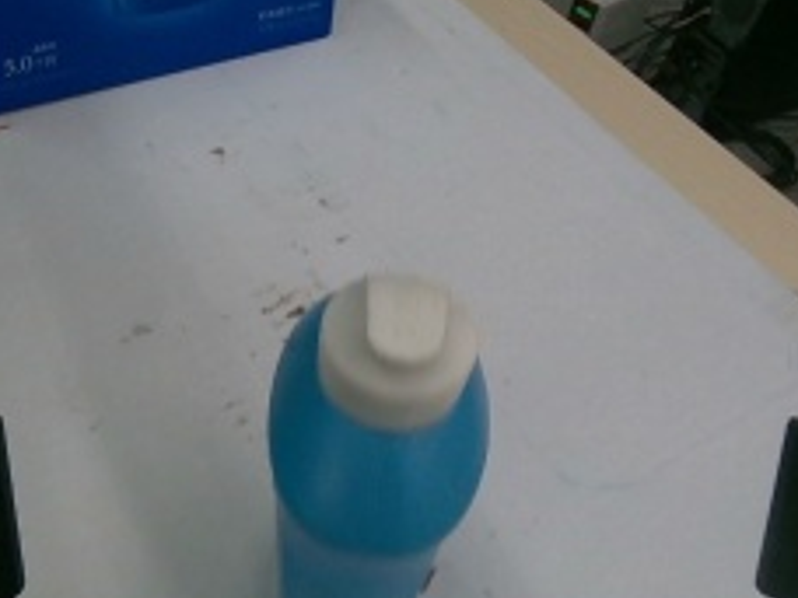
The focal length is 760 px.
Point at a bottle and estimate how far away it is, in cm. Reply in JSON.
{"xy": [376, 414], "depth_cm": 15.2}
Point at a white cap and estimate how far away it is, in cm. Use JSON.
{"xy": [397, 337], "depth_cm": 14.7}
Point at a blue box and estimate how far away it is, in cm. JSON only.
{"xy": [64, 40], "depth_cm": 45.5}
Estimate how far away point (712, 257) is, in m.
0.445
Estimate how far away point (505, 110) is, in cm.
51.3
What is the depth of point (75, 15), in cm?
44.8
